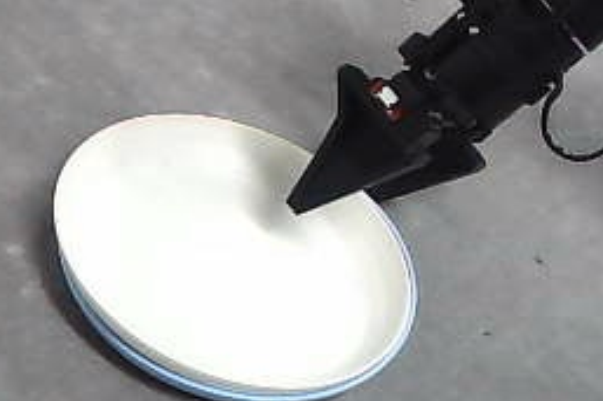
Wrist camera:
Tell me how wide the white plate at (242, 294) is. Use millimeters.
204mm
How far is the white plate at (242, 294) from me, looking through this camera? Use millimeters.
577mm
